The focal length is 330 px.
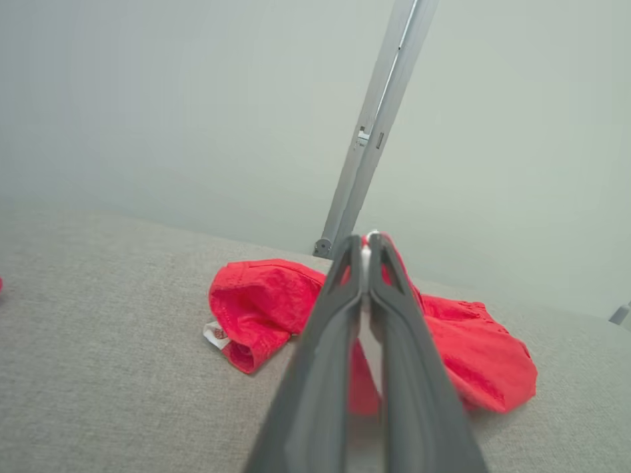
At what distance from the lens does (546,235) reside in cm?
77.3

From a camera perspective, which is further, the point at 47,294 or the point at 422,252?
the point at 422,252

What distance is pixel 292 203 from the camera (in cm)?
70.9

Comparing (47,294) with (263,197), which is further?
(263,197)

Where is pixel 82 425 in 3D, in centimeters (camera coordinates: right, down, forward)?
(-13.0, 10.6, 19.4)

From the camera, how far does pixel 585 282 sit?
0.853m

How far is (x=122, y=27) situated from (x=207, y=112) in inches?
7.15

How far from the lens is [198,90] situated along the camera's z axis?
59.9cm

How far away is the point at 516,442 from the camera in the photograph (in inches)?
9.56

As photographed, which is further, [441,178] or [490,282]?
[490,282]

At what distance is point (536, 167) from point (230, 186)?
68.4 cm

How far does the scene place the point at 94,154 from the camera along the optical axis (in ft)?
2.130

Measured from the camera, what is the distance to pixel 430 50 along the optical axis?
0.580 meters

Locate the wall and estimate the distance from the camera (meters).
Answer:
(128, 96), 0.602 meters

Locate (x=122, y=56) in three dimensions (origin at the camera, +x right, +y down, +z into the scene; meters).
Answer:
(-0.327, -0.308, 0.571)

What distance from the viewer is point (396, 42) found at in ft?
1.865

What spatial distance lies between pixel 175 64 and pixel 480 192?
67.1 centimetres

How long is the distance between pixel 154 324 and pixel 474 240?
2.384ft
